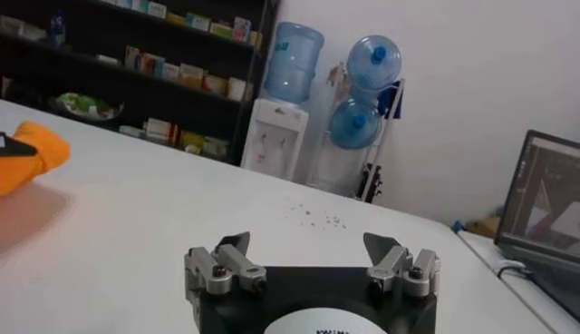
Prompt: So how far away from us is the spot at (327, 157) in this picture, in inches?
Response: 79 in

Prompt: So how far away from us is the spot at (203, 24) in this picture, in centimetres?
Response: 170 cm

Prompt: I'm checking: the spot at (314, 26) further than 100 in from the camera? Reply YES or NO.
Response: NO

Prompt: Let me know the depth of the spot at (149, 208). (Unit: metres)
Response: 0.42 m

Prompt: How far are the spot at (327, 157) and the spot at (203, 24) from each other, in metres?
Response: 1.11 m

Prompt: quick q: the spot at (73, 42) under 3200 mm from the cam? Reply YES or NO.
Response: YES

